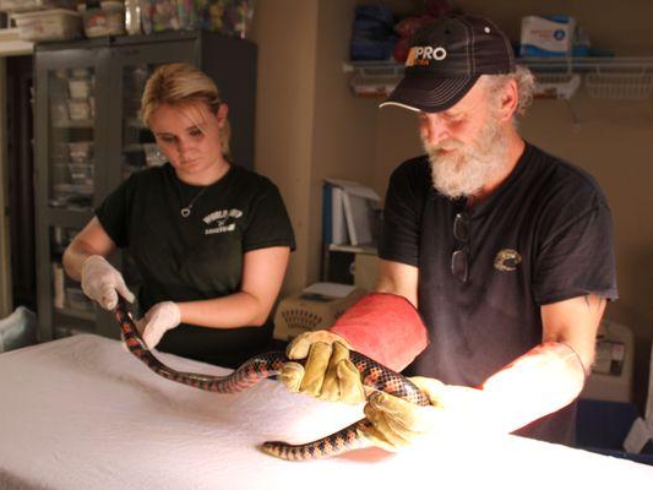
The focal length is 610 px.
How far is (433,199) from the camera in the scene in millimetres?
1461

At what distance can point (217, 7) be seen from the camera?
3.07 m

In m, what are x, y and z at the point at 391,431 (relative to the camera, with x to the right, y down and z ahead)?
(0.10, 0.29, 0.95)

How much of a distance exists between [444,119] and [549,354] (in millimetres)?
515

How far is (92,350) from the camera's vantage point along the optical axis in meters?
1.58

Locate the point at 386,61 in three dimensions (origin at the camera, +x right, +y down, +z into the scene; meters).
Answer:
(0.33, -1.00, 3.35)

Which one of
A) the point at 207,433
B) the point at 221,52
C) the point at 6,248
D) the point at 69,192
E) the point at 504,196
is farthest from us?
the point at 6,248

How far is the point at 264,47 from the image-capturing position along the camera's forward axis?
331cm

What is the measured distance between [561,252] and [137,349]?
0.94 metres

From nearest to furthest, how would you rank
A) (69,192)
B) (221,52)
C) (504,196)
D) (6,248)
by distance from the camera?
1. (504,196)
2. (221,52)
3. (69,192)
4. (6,248)

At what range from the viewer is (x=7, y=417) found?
1.20 m

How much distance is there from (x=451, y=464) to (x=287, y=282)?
2.39 meters

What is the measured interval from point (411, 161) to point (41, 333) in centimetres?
331

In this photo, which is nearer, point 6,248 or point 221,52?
point 221,52

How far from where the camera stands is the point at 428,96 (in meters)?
1.21

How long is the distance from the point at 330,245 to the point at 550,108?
144cm

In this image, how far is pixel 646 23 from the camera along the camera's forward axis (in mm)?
3123

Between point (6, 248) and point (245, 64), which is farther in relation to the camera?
point (6, 248)

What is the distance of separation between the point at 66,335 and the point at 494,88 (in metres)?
3.48

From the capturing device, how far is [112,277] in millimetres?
1613

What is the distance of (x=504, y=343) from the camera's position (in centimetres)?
138

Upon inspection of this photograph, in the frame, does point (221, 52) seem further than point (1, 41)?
No

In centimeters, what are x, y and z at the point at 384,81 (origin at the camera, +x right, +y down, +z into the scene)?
(32, -91, 341)
